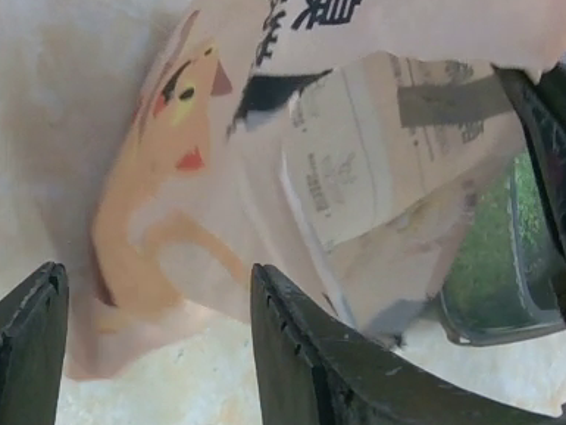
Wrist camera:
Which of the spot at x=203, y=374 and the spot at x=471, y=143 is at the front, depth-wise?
spot at x=471, y=143
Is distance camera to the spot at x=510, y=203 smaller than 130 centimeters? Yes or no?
yes
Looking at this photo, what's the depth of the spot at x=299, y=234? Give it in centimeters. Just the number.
22.5
